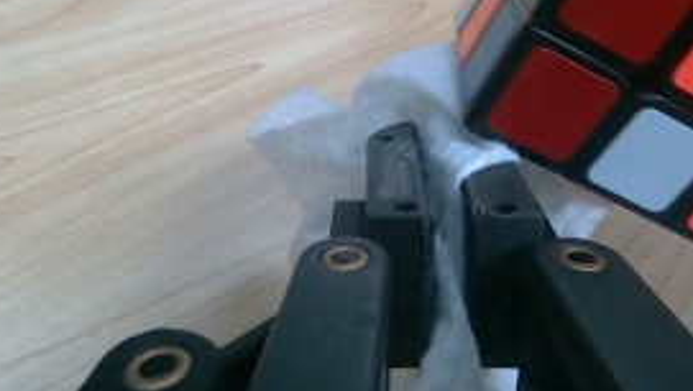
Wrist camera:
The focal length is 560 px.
(1) Which is farther away in this picture, the spot at (x=382, y=295) or the spot at (x=405, y=16)?
Solution: The spot at (x=405, y=16)
(2) I want to know how far the spot at (x=545, y=231) is from the camera.
Solution: 0.090 m
(3) I want to know how far the spot at (x=407, y=3) is from the camera.
Solution: 0.268 m
